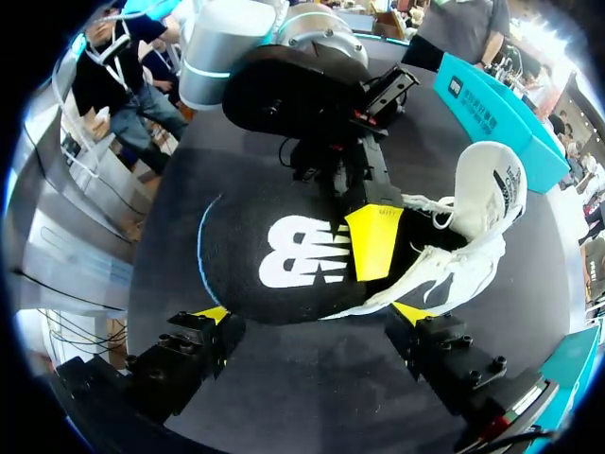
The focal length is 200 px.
Operator: Seen from the camera, which is farther off, the point at x=462, y=148 or the point at x=270, y=395? Reply in plain English.
Robot: The point at x=462, y=148, by depth.
Operator: Find how much deeper the point at x=371, y=388 is than the point at x=322, y=305 in this image. A rough figure will do. Reply in plain English.
Robot: 7 cm behind.
Operator: Say whether the point at x=298, y=300 is located less than 20 cm from the camera that shot this. Reply YES or NO.
Robot: YES
Operator: distance from camera to the point at x=251, y=135? A rough figure will do. Reply in plain English.
Robot: Around 30 cm.
Operator: What's the depth of the point at x=218, y=113 in this frame? A rough figure will do. Reply in plain English.
Robot: 35 cm.
Operator: How far would I have to move to get from the point at x=251, y=135 to the point at x=371, y=388 in a straight line? A rough figure will do. Reply in plain English.
Robot: I get 40 cm.
